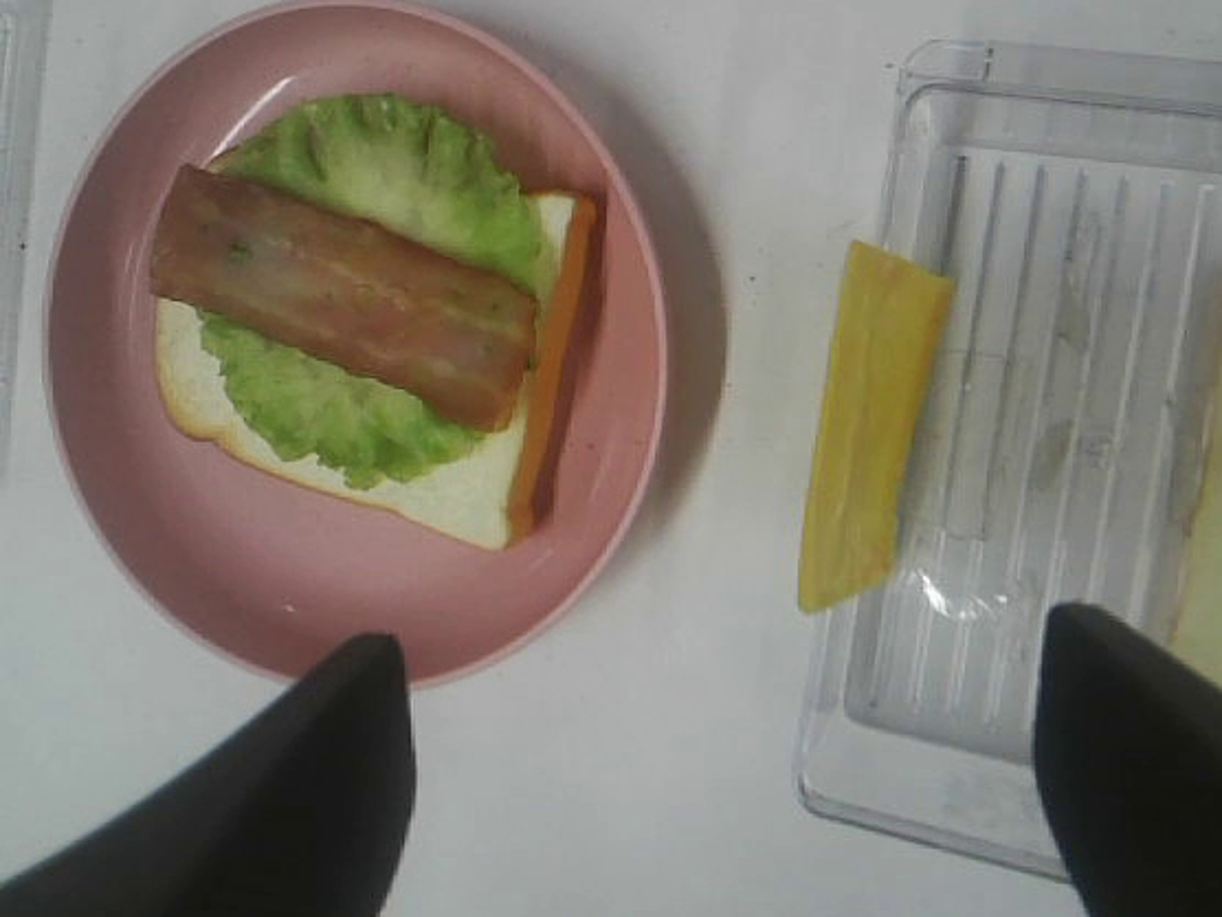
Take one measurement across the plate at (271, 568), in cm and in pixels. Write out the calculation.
Physical size ~ 20.2 cm
Opposite edges: (49, 339), (664, 339)
Apparent size = 664 - 49 = 615 px
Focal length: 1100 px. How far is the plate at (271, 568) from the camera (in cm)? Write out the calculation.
Depth = focal length * physical size / apparent size = 1100 * 20.2 / 615 = 36.1 cm
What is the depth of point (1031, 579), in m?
0.324
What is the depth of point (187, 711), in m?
0.394
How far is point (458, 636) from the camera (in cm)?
34.5
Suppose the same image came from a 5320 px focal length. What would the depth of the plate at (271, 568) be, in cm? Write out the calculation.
Depth = focal length * physical size / apparent size = 5320 * 20.2 / 615 = 174.7 cm
